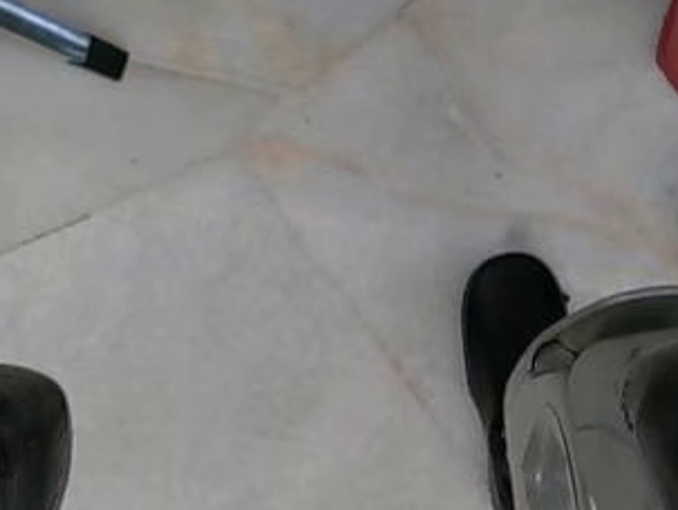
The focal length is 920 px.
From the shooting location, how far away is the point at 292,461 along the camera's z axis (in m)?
0.63

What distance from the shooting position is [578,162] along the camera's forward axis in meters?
0.62

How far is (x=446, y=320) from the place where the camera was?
623 millimetres

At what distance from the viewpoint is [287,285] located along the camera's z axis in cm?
63.2

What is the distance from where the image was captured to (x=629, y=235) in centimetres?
61.7

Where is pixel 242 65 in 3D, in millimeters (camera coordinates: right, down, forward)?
(-66, -129, 637)

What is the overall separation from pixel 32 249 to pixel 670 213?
1.446 feet

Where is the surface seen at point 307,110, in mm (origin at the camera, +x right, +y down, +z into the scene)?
(-22, -97, 634)

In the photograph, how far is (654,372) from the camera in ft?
0.33

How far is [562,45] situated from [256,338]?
0.28m

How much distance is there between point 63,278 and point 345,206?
208mm

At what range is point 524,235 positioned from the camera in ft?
2.04

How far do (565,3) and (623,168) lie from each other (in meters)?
0.12

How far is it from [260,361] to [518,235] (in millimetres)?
196

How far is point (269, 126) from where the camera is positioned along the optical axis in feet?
2.08

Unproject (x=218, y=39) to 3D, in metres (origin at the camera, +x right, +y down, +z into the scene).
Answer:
(-0.083, -0.147, 0.639)

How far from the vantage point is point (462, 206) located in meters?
0.62

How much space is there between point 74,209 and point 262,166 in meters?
0.14
